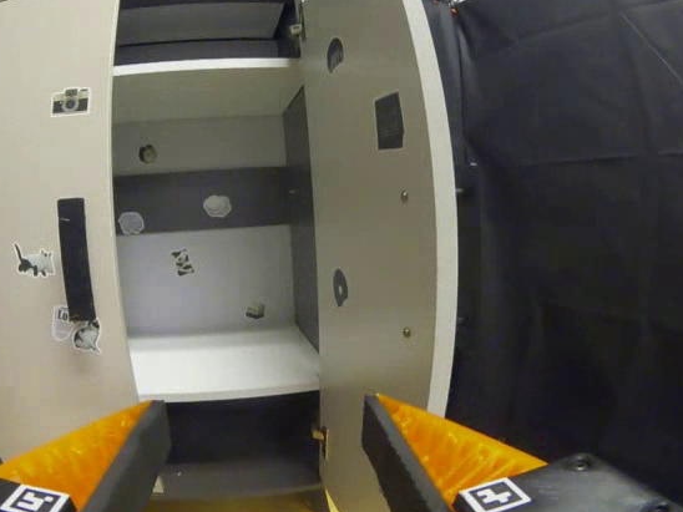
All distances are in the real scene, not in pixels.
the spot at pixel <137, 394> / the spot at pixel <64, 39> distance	19 inches
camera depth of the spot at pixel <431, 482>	4 inches
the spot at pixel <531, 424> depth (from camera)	36 inches
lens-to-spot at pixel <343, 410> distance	16 inches
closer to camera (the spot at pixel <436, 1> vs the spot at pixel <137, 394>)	the spot at pixel <137, 394>
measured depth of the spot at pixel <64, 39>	12 inches
